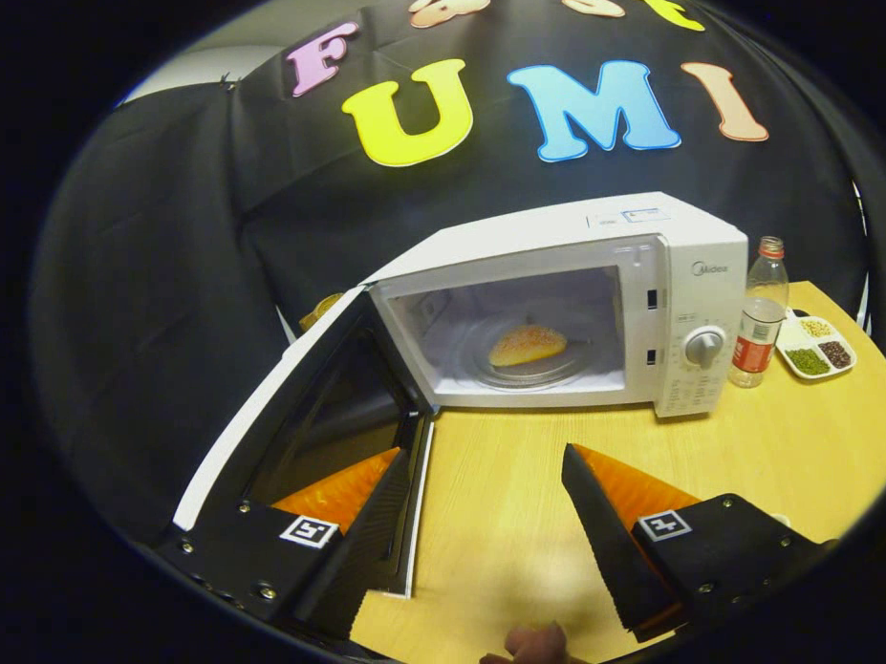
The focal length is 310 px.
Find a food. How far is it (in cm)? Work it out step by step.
Location: (532, 342)
Opposite edges: (490, 352), (562, 334)
Apparent size = √((562 - 490)² + (352 - 334)²) = 74 px
Actual size ≈ 10.8 cm
Distance from the camera = focal length × actual size / apparent size = 310 × 10.8 / 74 = 45.2 cm
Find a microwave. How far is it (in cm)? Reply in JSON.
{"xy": [617, 270], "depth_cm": 25.5}
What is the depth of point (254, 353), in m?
0.770
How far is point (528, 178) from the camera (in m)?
0.587
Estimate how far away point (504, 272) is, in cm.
28.9
